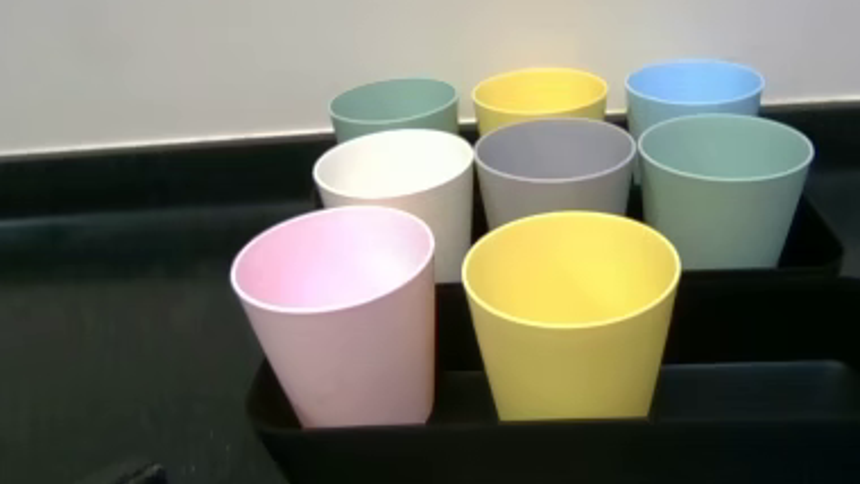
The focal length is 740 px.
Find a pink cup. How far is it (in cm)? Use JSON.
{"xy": [340, 313], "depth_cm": 24.2}
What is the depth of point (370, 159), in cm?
37.1
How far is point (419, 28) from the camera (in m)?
0.445
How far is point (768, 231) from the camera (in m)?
0.318
